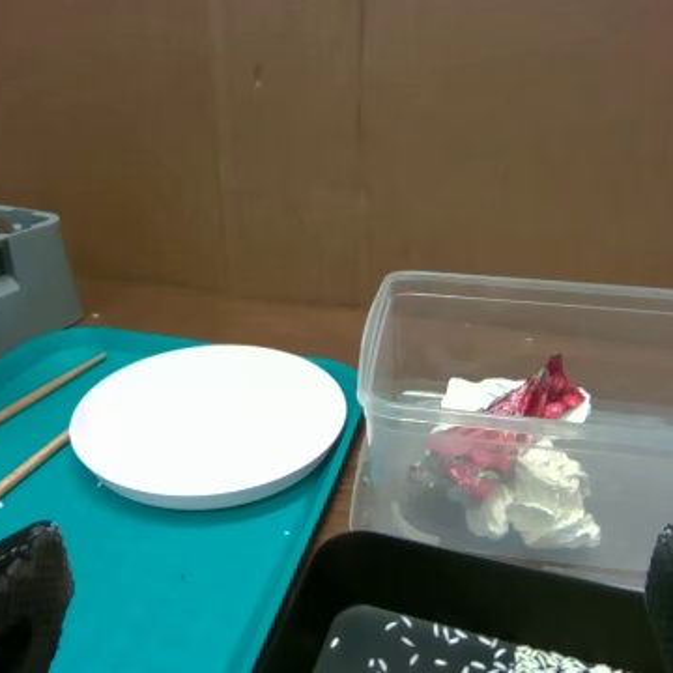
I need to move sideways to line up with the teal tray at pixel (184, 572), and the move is 9 cm to the left.
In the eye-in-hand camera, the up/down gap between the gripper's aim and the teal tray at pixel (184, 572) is 18 cm down.
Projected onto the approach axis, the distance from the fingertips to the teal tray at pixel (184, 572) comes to 16 cm.
